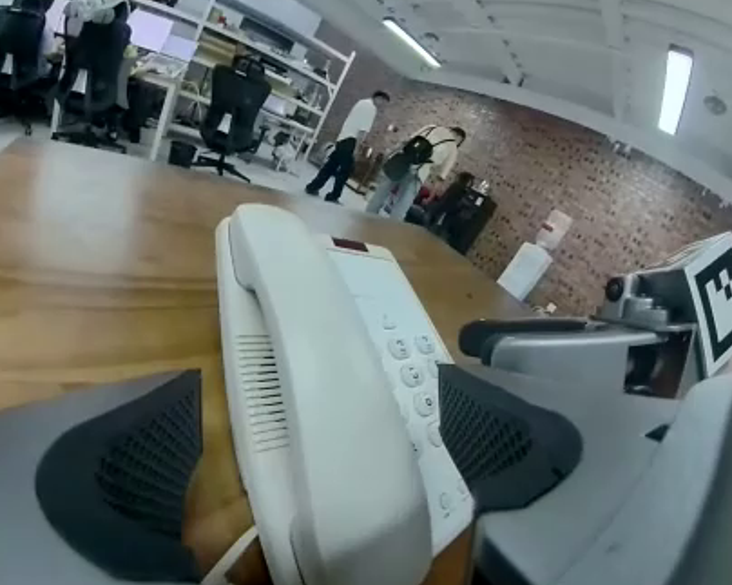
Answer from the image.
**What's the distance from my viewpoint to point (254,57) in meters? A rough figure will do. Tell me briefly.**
Along the camera's viewing axis, point (254,57) is 2.3 m out.

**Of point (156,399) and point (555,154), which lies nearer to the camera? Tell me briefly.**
Looking at point (156,399) and point (555,154), the camera sits closer to point (156,399).

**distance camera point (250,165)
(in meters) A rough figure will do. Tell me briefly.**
The estimated depth of point (250,165) from the camera is 2.8 m.

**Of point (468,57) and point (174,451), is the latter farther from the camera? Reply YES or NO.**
NO

